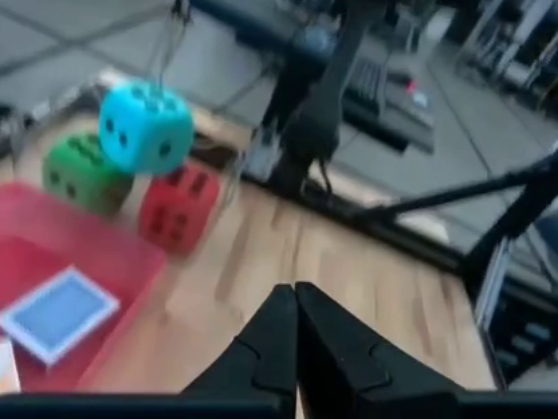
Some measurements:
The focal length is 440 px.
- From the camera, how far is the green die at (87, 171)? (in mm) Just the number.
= 485
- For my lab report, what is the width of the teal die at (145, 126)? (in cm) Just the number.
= 10.7
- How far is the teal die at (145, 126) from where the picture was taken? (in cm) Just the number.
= 46.0
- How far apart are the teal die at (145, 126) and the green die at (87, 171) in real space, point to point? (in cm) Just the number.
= 8.7
